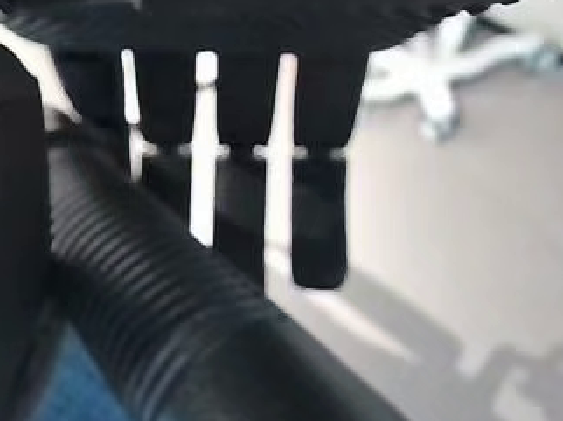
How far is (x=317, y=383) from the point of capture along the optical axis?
6.8 centimetres

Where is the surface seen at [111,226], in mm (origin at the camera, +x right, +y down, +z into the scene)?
(-27, 2, 82)

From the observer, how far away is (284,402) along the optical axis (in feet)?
0.213

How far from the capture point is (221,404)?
6.5cm

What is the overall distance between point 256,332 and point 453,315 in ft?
2.144

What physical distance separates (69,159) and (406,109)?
2.944 feet

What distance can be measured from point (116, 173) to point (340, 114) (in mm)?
55

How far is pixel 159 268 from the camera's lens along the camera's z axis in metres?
0.076

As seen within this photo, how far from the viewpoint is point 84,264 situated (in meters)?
0.078

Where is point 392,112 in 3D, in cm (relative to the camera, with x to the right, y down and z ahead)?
(17.9, -16.3, 94.6)

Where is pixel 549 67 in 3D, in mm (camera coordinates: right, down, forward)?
(396, -216, 903)

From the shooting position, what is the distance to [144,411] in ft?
0.226

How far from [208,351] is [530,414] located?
1.986 feet

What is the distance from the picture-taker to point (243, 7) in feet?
0.224

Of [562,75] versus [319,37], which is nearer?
[319,37]

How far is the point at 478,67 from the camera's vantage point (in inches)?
37.18

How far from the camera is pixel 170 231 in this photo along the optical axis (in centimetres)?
8.3

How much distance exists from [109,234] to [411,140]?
85.8 centimetres

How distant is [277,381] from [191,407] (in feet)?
0.037
